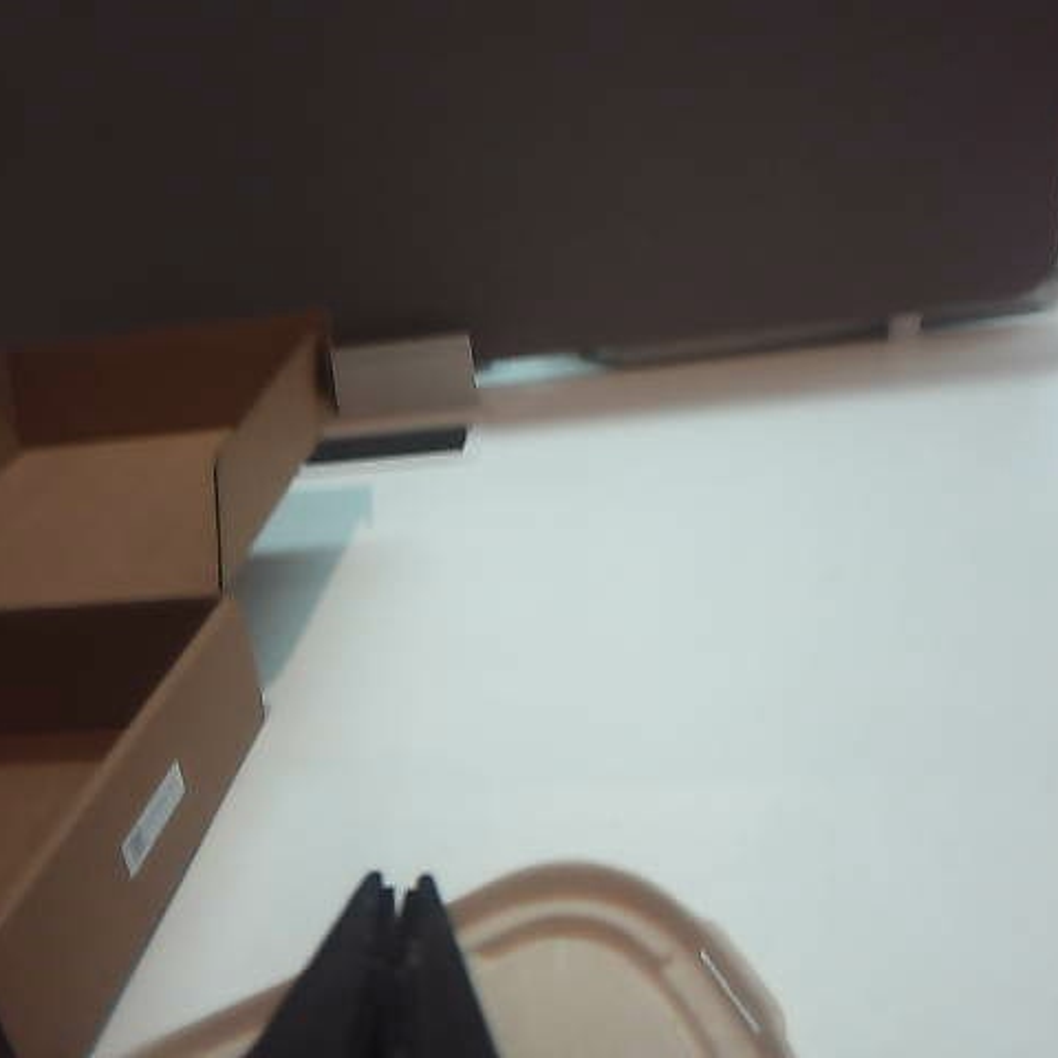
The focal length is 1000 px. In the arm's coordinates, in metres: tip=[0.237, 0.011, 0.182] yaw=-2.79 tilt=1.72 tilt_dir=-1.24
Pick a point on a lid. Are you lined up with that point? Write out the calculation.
Lid: pixel (594, 970)
Going straight down, the gripper lands: below the image
Gap right in the image ≈ 0.012 m
Gap up in the image ≈ 0.144 m
Image right, in the arm's axes = (cos(yaw), sin(yaw)) = (cos(-2.79), sin(-2.79)) = (-0.939, -0.344)
Image up, in the arm's axes = (-sin(yaw), cos(yaw)) = (0.344, -0.939)
Move = gap right × image right + gap up × image up = 0.012 × (-0.939, -0.344) + 0.144 × (0.344, -0.939) = (0.038, -0.139) m
New position = tip + move = (0.237, 0.011) + (0.038, -0.139) = (0.275, -0.128) m
Length of the move = √(0.038² + (-0.139)²) = 0.144 m
Lined up (within 0.02 m)? 0.144 ≥ 0.02, so no
